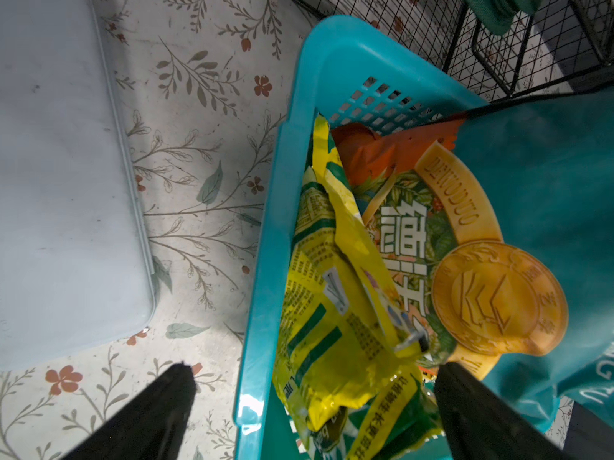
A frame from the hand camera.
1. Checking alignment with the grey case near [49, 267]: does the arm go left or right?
left
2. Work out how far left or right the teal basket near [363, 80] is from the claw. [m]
0.033 m to the right
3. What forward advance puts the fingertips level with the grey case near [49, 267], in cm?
approximately 5.8 cm
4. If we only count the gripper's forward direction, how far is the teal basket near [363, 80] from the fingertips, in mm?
approximately 121 mm
